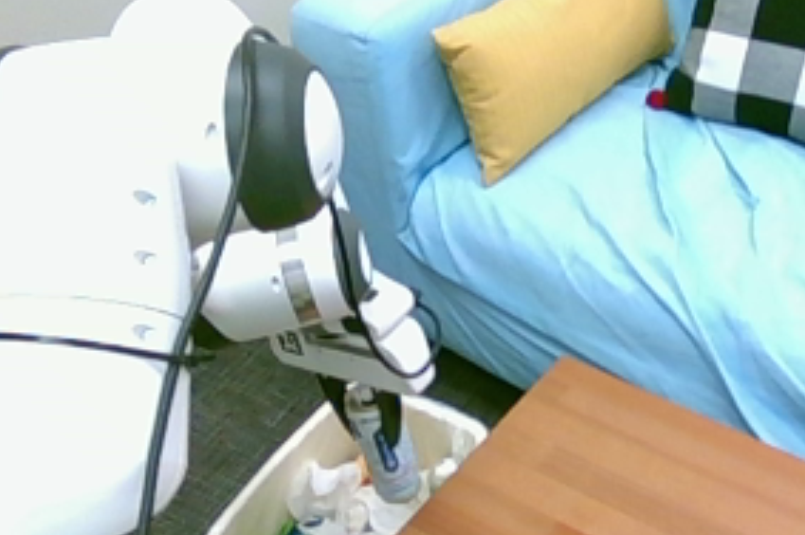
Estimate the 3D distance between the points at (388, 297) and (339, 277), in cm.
12.5
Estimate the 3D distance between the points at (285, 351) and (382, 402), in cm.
12.2
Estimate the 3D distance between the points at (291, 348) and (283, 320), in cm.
21.2
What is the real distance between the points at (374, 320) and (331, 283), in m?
0.106
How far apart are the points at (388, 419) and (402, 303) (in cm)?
16.1
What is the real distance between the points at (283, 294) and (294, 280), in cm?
1.6
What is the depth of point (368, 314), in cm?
109.8
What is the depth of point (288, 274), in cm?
98.4
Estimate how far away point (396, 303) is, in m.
1.113
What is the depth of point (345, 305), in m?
1.017
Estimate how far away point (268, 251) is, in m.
0.985
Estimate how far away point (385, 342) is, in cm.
110.9
